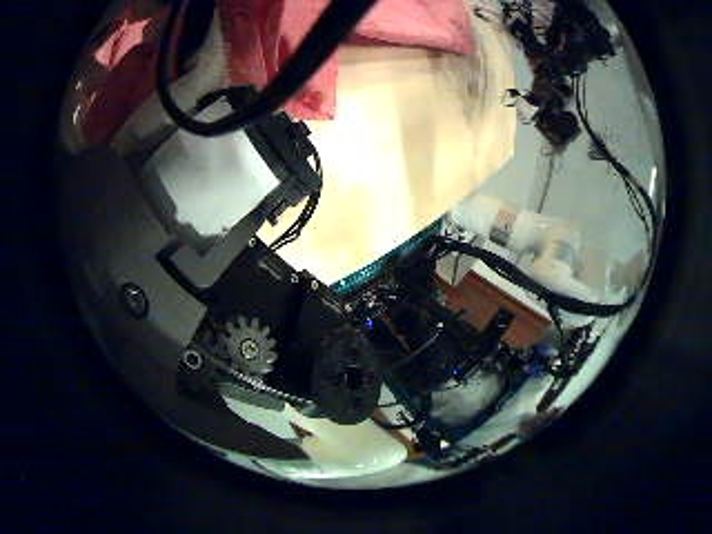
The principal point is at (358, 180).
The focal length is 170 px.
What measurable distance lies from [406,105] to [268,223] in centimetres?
20.6

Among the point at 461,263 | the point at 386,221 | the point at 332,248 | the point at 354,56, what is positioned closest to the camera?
the point at 354,56

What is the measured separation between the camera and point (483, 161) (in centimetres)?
34.3

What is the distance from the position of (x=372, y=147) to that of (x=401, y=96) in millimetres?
74

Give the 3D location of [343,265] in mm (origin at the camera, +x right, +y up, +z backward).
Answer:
(-21, -119, -217)

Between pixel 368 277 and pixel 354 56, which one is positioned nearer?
pixel 354 56

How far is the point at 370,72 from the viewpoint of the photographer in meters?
0.161

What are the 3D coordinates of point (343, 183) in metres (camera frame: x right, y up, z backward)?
(-0.016, -0.004, -0.183)

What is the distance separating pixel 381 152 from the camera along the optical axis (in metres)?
0.196

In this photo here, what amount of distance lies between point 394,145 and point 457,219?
0.289m

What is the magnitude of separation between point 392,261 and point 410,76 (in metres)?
0.346

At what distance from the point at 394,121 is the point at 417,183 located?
0.099m

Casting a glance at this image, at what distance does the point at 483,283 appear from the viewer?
106.8 cm

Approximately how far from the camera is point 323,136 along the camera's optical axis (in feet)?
0.519

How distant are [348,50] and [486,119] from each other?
33.8cm

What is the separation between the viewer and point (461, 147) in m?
0.278

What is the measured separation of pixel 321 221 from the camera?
0.598 feet

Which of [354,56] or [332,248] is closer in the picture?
[354,56]

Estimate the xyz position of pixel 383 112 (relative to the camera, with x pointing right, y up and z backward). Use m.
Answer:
(0.029, 0.077, -0.182)

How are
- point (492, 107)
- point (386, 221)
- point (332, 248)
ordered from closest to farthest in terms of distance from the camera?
point (332, 248)
point (386, 221)
point (492, 107)

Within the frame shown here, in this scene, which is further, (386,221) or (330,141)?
(386,221)

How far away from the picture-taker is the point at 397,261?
1.143ft

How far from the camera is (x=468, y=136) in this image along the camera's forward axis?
28.2cm
